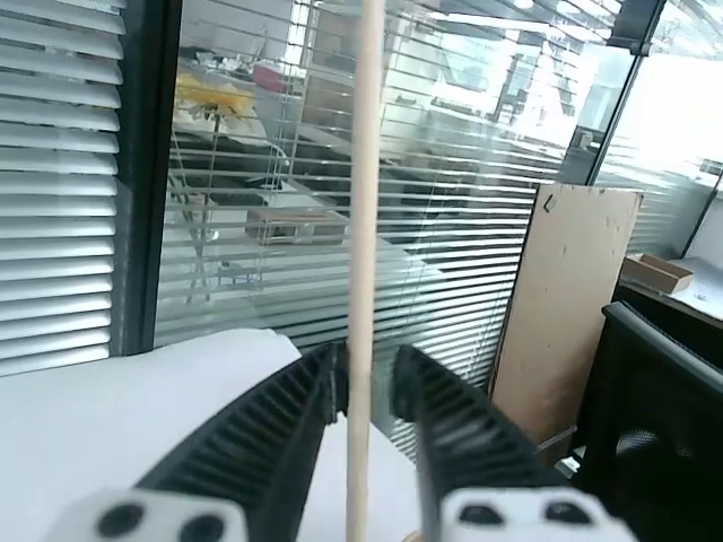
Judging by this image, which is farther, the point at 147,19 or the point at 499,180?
the point at 499,180

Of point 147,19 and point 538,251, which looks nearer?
point 147,19

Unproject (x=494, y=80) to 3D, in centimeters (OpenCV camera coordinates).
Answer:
(20.6, -32.1, 85.9)

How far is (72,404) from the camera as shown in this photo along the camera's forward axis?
1.686 ft

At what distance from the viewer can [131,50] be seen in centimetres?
49.1

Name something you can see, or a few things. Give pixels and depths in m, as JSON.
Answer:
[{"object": "black chair", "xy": [667, 395], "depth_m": 0.532}, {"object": "brown board", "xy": [565, 306], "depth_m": 1.179}]

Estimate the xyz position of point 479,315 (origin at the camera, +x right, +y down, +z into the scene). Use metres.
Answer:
(0.235, 0.097, 1.109)

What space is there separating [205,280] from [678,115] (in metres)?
1.24

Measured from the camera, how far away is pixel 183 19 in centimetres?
52.4

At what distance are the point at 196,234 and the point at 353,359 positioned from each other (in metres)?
0.55

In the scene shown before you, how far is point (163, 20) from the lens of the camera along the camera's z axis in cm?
48.8

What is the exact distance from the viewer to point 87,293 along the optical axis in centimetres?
56.4

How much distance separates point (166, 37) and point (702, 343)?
134.8 centimetres

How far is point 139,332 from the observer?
0.61m

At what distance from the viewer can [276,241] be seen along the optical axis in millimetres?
724

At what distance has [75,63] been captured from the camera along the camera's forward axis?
18.73 inches

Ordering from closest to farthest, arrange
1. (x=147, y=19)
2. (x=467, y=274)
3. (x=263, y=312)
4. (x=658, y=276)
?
(x=147, y=19), (x=263, y=312), (x=467, y=274), (x=658, y=276)

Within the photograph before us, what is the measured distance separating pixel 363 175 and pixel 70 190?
1.631 feet
